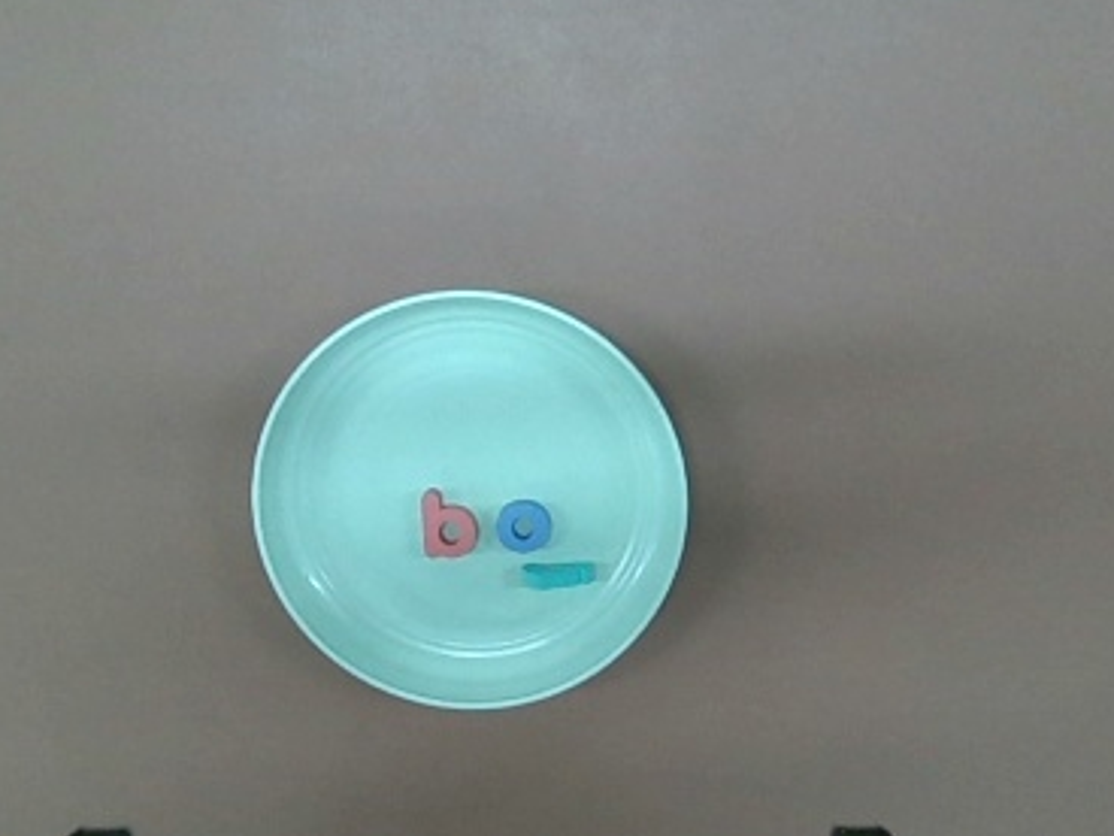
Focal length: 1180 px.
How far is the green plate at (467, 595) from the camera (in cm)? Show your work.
Physical size ≈ 19.8 cm
Edges: (317, 348), (621, 652)
Apparent size = sqrt((621 - 317)^2 + (652 - 348)^2) = 430 px
Depth = focal length * physical size / apparent size = 1180 * 19.8 / 430 = 54.3 cm
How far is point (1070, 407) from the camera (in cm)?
54.8
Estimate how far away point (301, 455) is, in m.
0.543
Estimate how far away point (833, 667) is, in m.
0.575
